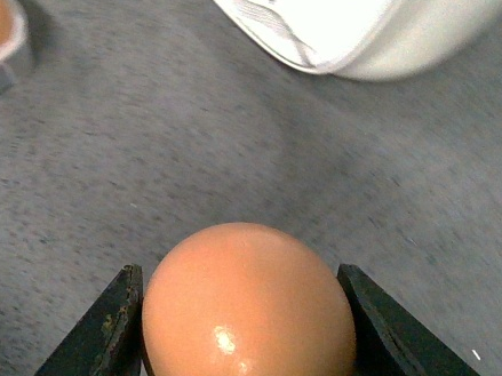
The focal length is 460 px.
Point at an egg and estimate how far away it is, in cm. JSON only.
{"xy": [248, 332], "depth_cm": 7.4}
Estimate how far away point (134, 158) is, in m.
0.266
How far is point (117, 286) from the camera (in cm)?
8.9
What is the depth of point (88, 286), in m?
0.234
